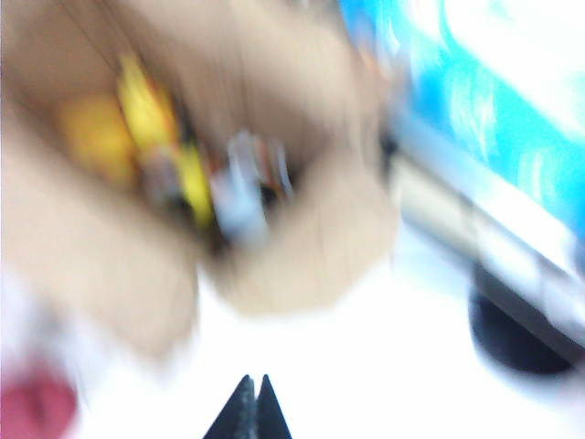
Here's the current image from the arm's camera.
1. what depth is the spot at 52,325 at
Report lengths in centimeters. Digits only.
29.0
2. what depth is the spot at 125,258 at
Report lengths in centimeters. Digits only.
19.1
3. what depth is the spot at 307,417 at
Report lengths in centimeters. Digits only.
30.1
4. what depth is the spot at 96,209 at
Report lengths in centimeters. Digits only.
19.3
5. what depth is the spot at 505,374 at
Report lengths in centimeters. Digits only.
33.3
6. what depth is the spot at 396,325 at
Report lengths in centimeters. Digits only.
33.0
